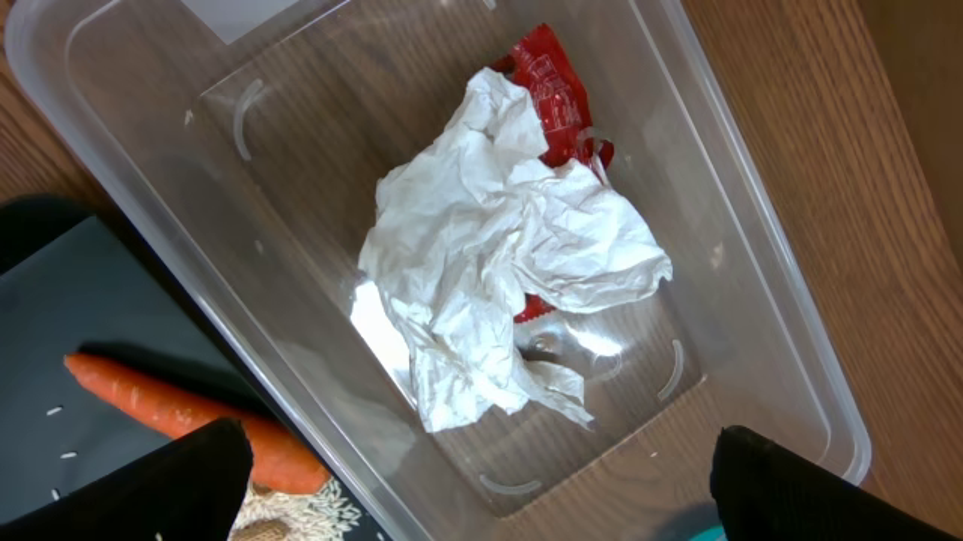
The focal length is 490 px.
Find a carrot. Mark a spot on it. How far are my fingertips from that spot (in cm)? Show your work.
Where the fingertips would meet: at (479, 444), depth ~ 9.5 cm
Carrot: at (169, 411), depth ~ 22.8 cm
Ahead = object depth - fingertip depth = 22.8 - 9.5 = 13.3 cm
Right of the fingertips ~ -14.8 cm
Down from the fingertips ~ 3.2 cm
Total distance = sqrt(ahead**2 + right**2 + down**2) = sqrt(13.3**2 + (-14.8)**2 + 3.2**2) = 20.2 cm
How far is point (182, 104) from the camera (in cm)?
22.7
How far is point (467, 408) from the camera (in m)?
0.253
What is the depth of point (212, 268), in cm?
24.2
